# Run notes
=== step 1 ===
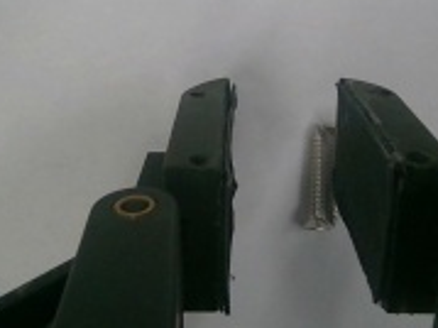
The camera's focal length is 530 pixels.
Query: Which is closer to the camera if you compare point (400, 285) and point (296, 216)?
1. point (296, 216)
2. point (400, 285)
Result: 2.
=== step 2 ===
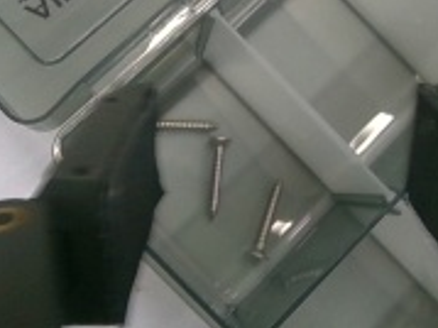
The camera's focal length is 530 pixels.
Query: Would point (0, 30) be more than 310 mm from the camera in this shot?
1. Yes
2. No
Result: 2.
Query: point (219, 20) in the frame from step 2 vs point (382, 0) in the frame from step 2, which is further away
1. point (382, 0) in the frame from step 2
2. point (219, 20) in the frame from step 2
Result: 1.
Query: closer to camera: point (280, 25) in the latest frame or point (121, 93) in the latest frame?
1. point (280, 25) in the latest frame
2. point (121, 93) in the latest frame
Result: 2.
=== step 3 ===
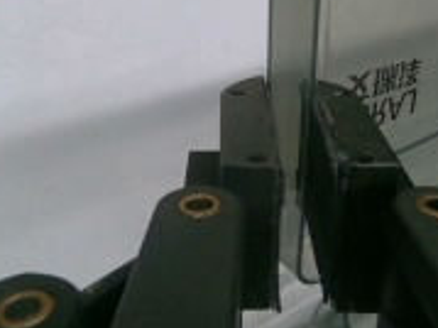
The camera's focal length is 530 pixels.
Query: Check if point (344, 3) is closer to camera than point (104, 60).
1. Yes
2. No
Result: 1.
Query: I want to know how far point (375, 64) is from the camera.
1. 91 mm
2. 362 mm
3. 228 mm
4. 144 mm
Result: 4.
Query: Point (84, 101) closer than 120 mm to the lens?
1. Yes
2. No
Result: 2.
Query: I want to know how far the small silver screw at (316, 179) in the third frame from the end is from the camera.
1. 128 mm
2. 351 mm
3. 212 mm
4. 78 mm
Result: 1.
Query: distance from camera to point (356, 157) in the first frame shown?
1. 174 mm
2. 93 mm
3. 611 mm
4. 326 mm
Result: 2.
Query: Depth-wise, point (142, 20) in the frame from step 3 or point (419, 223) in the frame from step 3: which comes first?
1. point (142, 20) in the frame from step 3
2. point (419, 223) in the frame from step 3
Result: 2.
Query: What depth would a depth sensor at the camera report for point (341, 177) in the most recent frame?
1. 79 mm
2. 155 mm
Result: 1.
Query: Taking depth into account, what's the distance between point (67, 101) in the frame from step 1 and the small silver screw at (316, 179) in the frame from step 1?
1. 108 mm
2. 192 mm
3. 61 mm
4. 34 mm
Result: 3.
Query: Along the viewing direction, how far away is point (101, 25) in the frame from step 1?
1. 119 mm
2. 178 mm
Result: 1.
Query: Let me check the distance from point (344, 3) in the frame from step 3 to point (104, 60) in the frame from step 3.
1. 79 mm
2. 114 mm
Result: 1.
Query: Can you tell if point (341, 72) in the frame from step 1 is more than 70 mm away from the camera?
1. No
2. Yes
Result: 2.
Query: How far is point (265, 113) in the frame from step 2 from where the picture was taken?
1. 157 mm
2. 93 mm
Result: 1.
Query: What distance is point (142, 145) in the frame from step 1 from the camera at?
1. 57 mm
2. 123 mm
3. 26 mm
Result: 2.
